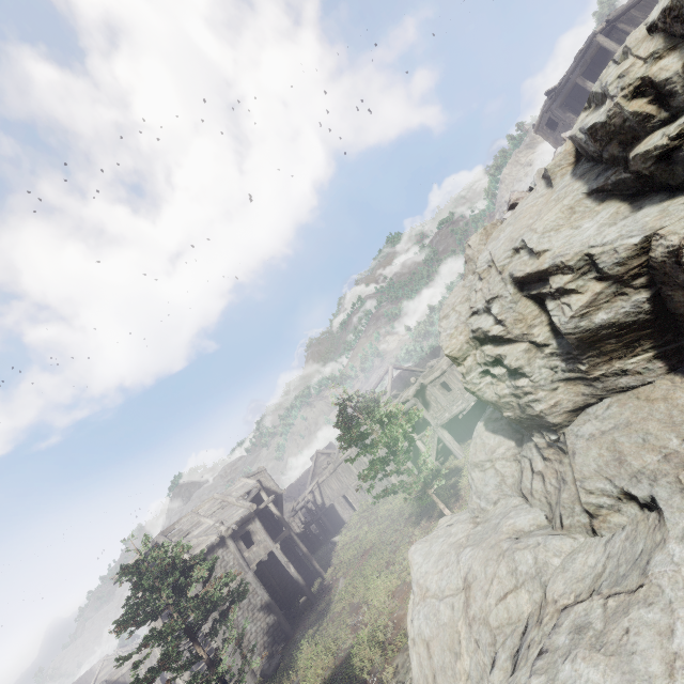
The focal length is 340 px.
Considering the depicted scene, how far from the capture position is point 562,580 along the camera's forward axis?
5.39 m

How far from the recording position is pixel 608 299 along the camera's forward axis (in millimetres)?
5066

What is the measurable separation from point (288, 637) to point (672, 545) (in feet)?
78.0

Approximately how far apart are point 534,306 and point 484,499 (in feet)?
19.3

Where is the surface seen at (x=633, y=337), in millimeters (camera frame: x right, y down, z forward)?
(4477, -74, 5258)

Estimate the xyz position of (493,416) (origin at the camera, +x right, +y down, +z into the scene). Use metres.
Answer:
(4.66, 2.29, 10.53)

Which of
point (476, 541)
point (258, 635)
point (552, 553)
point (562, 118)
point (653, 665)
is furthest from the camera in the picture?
point (562, 118)

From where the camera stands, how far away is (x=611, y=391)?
5.94 metres

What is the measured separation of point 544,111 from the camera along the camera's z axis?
2688 centimetres

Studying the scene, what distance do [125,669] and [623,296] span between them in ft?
160

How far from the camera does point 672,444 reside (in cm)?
477

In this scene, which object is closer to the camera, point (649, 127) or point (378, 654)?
point (649, 127)

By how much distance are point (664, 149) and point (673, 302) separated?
6.48 ft

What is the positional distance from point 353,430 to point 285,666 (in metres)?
12.4

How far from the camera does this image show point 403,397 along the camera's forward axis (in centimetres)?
2630

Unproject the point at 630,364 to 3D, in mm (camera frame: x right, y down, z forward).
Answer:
(4675, 373, 5551)

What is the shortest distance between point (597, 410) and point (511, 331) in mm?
2014

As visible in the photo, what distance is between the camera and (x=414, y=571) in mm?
9867

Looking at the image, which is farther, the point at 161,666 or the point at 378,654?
the point at 161,666

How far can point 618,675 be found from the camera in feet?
11.3

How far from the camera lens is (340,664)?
12766 millimetres

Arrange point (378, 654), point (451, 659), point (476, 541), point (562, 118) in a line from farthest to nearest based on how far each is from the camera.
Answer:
point (562, 118) → point (378, 654) → point (476, 541) → point (451, 659)
